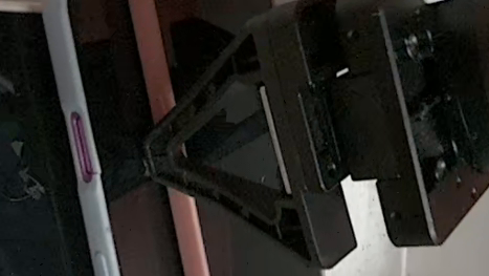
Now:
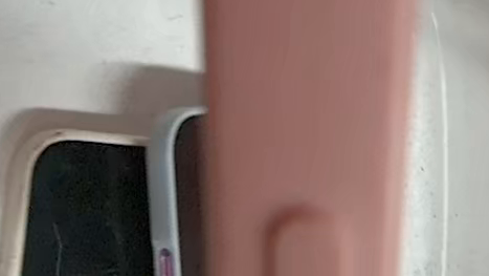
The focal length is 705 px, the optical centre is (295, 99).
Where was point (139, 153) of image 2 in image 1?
[37, 19]
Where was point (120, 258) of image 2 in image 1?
[35, 129]
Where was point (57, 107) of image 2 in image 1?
out of view
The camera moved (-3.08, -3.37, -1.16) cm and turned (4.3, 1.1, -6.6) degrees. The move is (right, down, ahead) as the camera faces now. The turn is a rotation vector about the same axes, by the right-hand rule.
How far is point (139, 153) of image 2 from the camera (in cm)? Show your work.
Same point in image 1: (37, 19)
Lens distortion: small, but non-square pixels can throw off triangulation
Estimated depth ≈ 24.2 cm
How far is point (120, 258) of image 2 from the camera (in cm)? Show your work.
Same point in image 1: (35, 129)
Lens distortion: small, but non-square pixels can throw off triangulation
Estimated depth ≈ 23.6 cm
